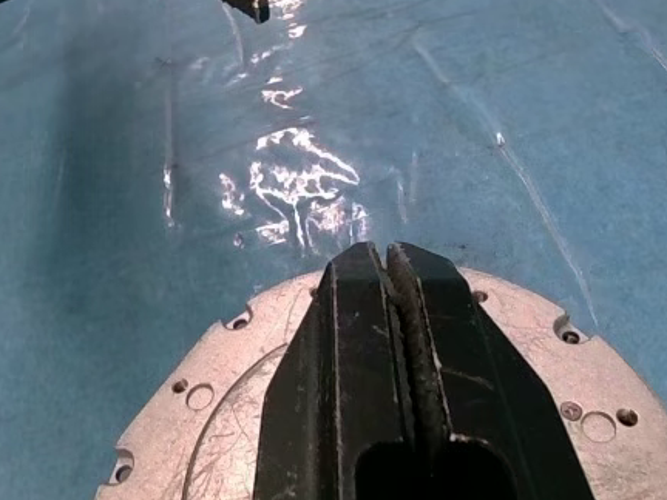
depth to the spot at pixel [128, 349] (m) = 0.170
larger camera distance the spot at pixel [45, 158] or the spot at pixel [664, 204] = spot at pixel [45, 158]
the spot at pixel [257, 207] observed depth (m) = 0.199
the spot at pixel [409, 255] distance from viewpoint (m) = 0.095
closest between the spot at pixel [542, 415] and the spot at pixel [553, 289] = spot at pixel [542, 415]
